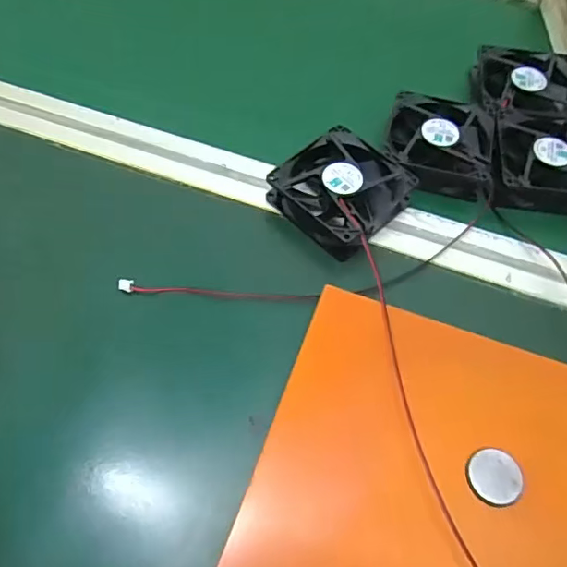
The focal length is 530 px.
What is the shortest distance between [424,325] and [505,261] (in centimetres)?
9.7

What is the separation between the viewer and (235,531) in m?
0.263

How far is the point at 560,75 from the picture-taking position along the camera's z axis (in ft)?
1.477

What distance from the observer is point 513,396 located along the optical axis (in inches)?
11.96

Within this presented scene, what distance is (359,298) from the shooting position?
0.333 meters

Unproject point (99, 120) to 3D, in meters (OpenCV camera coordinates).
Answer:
(-0.151, -0.134, 0.435)

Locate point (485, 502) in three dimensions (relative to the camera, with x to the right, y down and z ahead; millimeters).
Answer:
(105, 114, 275)

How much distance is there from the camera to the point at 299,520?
0.860 ft

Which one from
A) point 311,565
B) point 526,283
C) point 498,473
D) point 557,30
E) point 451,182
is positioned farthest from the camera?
point 557,30

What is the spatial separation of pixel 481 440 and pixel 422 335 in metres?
0.067

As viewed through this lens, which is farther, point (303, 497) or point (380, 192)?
point (380, 192)

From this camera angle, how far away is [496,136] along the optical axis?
41.1cm

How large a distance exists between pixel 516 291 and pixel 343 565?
0.217m

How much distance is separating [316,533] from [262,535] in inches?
1.04

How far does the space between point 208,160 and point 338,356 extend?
0.200 meters

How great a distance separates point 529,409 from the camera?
301mm

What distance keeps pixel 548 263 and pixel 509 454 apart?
150 millimetres

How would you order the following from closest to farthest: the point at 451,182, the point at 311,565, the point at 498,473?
the point at 311,565 < the point at 498,473 < the point at 451,182

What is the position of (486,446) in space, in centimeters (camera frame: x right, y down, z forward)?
(11.1, 8.9, 29.1)

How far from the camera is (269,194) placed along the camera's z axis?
395 millimetres

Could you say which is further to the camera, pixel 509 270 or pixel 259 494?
pixel 509 270

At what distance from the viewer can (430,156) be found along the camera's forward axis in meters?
0.410

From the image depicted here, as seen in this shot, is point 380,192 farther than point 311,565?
Yes
